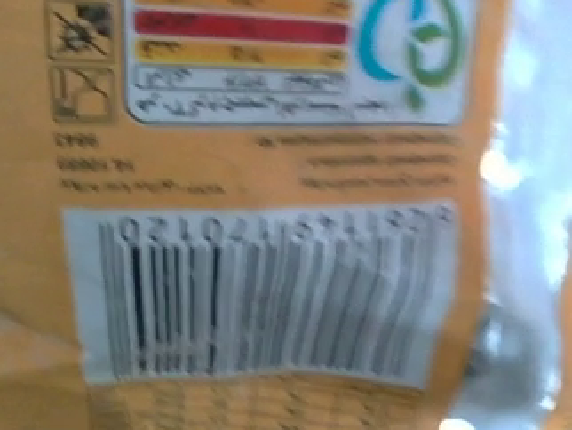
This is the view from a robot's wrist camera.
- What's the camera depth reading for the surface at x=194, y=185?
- 8.6 cm
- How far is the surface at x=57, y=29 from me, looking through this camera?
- 8.3 cm
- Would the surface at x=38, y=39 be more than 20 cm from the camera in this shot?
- no
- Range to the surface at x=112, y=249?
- 8.7 cm
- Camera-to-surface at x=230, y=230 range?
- 8.7 cm
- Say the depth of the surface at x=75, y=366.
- 9.3 cm
